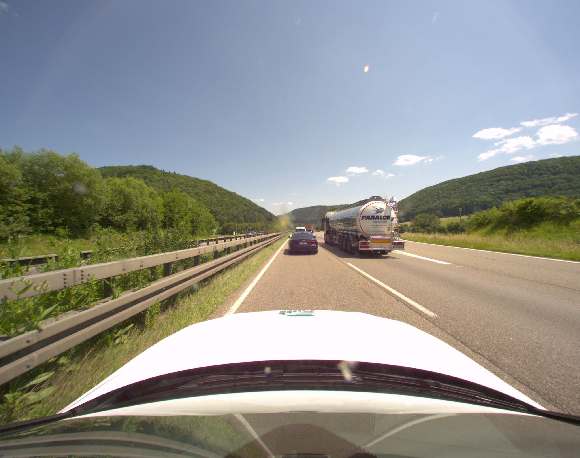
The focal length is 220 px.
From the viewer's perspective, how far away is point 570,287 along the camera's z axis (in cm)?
542

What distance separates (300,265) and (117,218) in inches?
1370

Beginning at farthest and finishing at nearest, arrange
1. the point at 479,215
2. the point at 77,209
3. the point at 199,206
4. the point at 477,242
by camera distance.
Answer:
the point at 199,206 > the point at 479,215 > the point at 77,209 > the point at 477,242

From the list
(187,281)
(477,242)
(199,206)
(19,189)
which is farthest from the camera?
(199,206)

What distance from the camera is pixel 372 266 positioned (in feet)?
29.0

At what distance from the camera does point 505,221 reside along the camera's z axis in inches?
1183

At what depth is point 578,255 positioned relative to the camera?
1047 cm

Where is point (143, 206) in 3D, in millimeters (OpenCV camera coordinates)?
(-25861, -3621, 37349)

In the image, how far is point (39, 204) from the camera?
21.6 metres

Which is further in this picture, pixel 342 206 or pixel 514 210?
pixel 514 210

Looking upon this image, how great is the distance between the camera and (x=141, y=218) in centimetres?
3593

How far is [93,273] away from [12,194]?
96.9ft

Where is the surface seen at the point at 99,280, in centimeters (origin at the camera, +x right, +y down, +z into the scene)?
(-256, 68, 285)

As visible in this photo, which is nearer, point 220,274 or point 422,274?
point 220,274

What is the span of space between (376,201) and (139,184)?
41.7m

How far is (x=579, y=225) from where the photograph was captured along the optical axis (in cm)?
2150

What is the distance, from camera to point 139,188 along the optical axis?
1492 inches

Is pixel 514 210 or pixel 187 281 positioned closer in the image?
pixel 187 281

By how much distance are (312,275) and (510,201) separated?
3818cm

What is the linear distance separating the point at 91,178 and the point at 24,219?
7933 mm

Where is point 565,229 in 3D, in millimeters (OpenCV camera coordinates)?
(27657, 204, 22104)

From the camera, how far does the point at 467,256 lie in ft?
39.1

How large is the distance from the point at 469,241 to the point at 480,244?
1.57 meters
